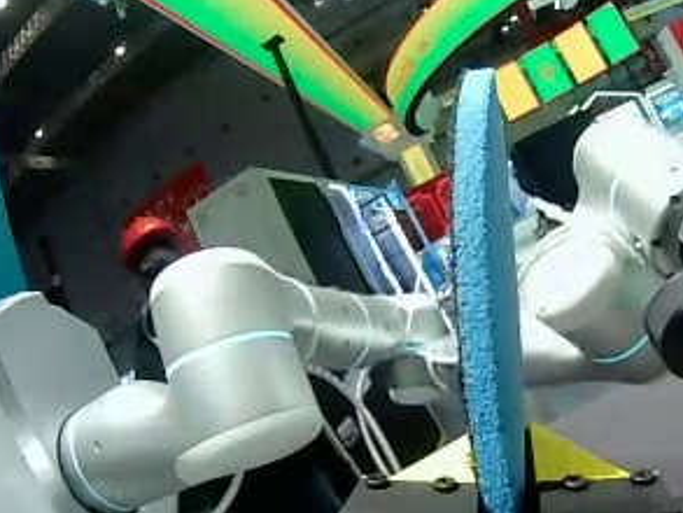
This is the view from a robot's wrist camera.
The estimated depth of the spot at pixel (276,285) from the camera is 45 cm.
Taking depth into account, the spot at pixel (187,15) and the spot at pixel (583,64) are 610 cm apart.
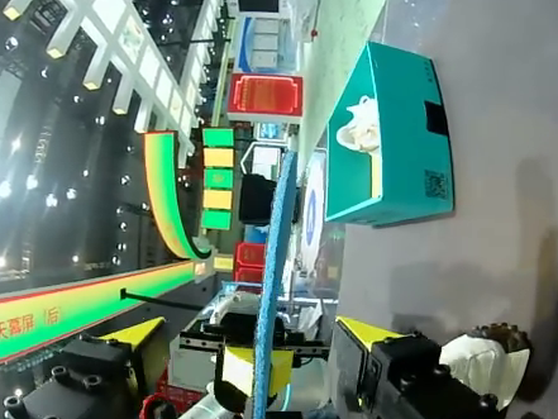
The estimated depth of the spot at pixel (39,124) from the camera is 377 cm.
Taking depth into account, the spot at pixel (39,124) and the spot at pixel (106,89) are 229 cm apart.
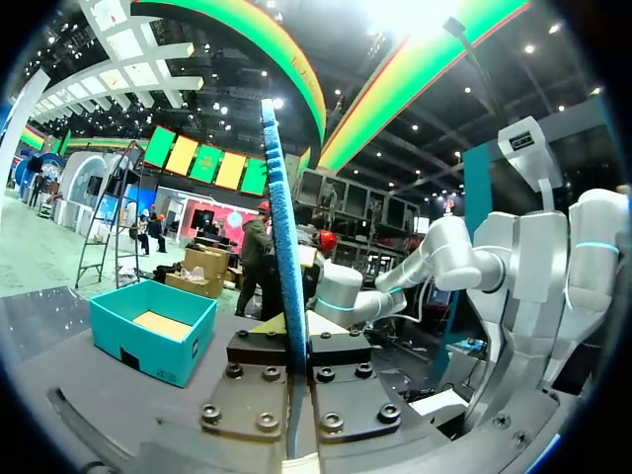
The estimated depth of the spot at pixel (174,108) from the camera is 462 cm.
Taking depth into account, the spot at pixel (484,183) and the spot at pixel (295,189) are 230 cm apart.
